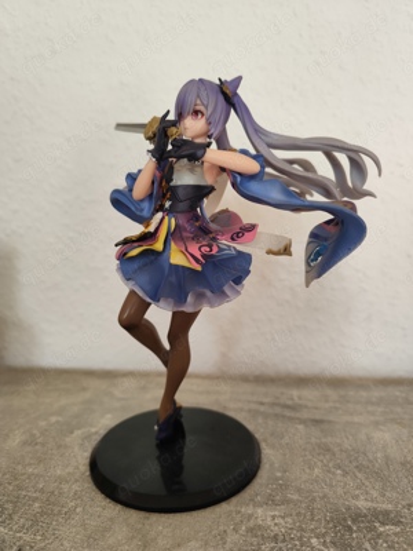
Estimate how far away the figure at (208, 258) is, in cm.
24.4
